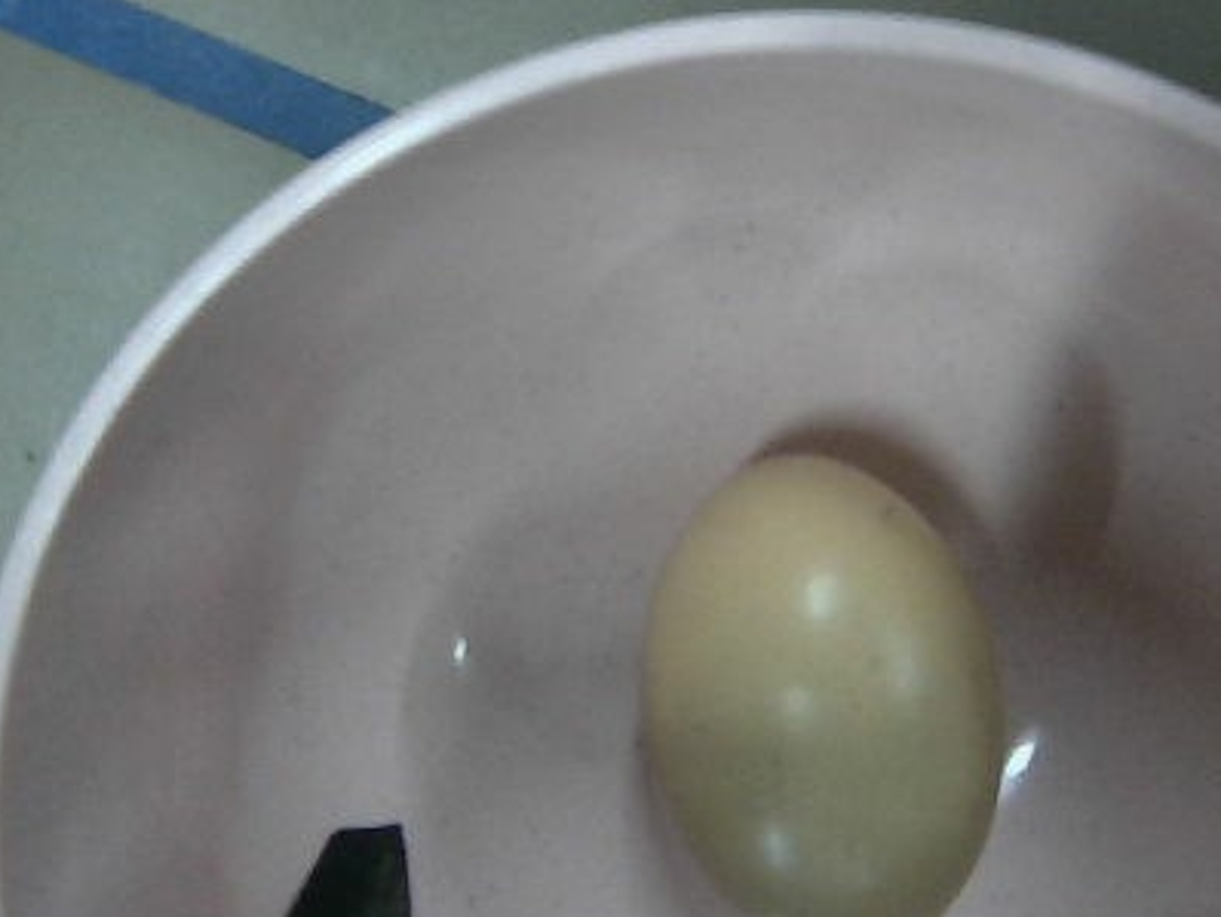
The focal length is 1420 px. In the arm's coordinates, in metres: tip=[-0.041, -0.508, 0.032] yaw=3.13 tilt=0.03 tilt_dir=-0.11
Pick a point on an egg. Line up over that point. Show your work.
Egg: pixel (820, 719)
Going straight down, the gripper lands at: (833, 857)
Gap right in the picture ≈ -0.002 m
Gap up in the picture ≈ 0.018 m
Picture right, in the arm's axes = (cos(yaw), sin(yaw)) = (cos(3.13), sin(3.13)) = (-1.000, 0.012)
Picture up, in the arm's axes = (-sin(yaw), cos(yaw)) = (-0.012, -1.000)
Move = gap right · picture right + gap up · picture up = -0.002 · (-1.000, 0.012) + 0.018 · (-0.012, -1.000) = (0.002, -0.018) m
Target = tip + move = (-0.041, -0.508) + (0.002, -0.018) = (-0.039, -0.526) m
Distance to move = √(0.002² + (-0.018)²) = 0.018 m
Lined up before the move (within 0.02 m)? 0.018 < 0.02, so yes
